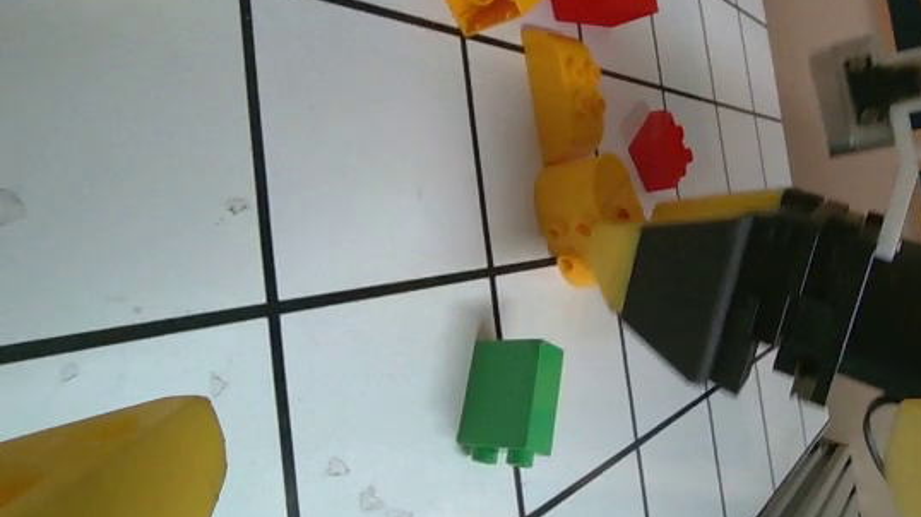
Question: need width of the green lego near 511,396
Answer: Just about 3.4 cm.

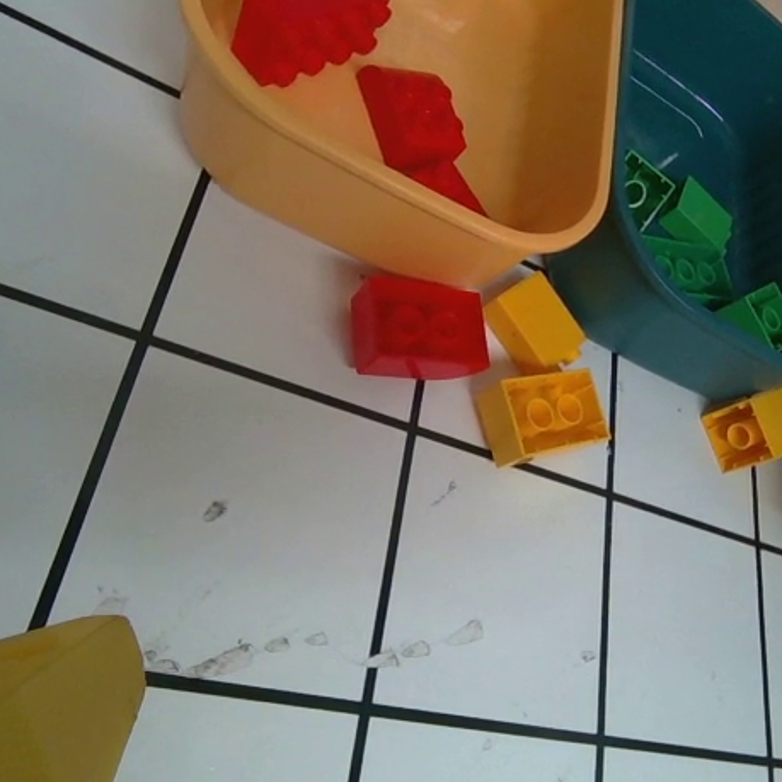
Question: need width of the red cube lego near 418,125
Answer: Just about 3.5 cm.

